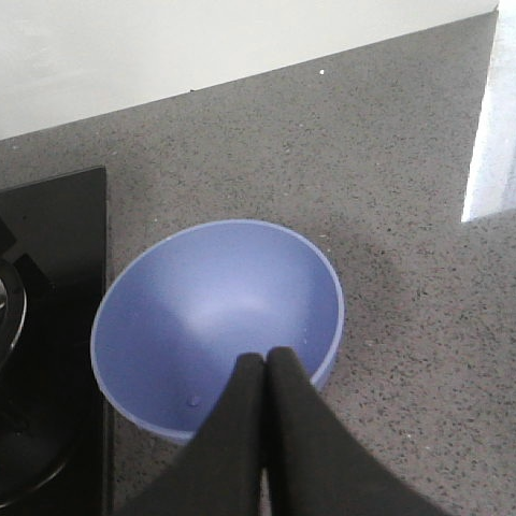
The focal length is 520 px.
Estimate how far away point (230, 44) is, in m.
0.593
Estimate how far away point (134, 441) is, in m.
0.342
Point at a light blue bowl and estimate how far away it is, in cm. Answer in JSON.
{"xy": [226, 289], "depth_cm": 38.5}
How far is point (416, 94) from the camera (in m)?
0.548
